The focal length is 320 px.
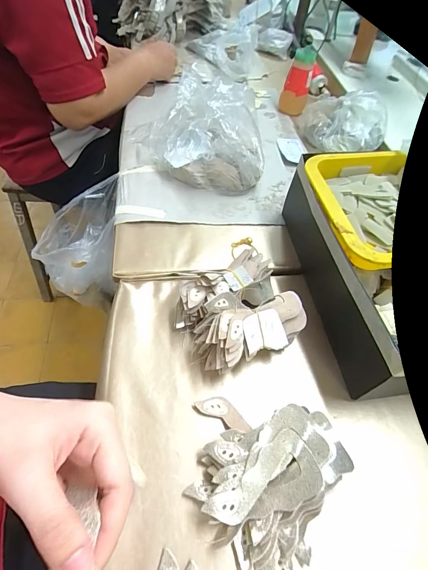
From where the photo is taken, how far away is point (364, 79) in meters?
0.831

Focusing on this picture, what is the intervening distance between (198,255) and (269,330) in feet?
0.559

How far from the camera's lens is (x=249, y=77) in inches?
31.93

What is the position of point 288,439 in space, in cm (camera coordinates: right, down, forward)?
(7.6, 15.7, 32.3)

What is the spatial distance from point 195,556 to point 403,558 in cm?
19.4

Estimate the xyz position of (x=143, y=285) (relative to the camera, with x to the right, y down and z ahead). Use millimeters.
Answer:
(-102, 1, 456)

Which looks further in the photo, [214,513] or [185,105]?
[185,105]

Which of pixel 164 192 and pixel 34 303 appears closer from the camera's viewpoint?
pixel 164 192

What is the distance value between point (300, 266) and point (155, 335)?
0.794 feet

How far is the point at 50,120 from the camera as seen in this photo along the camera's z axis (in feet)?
2.174

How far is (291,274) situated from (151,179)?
0.308 meters

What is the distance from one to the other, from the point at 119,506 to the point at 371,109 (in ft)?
2.445

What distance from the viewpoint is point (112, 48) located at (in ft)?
2.521

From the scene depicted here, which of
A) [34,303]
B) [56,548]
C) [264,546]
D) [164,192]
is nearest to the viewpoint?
[56,548]

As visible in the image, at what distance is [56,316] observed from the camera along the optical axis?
1.285 metres

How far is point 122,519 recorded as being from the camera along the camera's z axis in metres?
0.164

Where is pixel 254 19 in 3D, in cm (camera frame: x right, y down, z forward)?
(11.6, -75.8, 90.8)

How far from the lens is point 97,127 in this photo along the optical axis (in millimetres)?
737

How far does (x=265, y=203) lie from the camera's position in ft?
1.856

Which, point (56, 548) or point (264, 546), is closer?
point (56, 548)

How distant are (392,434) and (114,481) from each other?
32.3 centimetres

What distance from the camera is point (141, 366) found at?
386 mm

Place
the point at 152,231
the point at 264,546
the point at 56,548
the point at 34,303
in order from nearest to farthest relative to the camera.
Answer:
the point at 56,548, the point at 264,546, the point at 152,231, the point at 34,303
